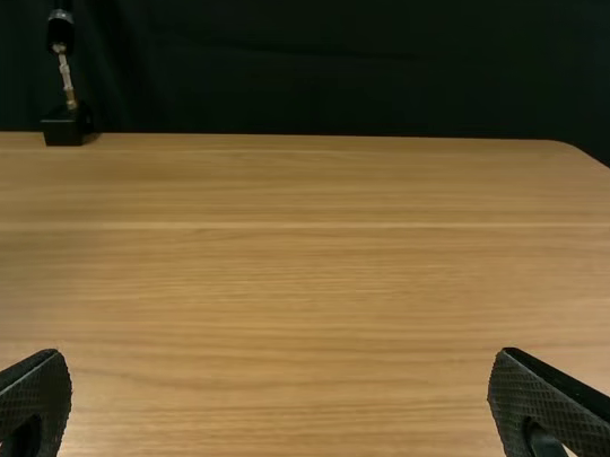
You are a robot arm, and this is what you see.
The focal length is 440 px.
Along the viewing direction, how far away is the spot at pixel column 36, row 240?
37.2 centimeters

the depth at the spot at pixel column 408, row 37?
66.1 centimeters

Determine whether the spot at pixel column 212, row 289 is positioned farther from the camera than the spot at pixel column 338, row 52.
no

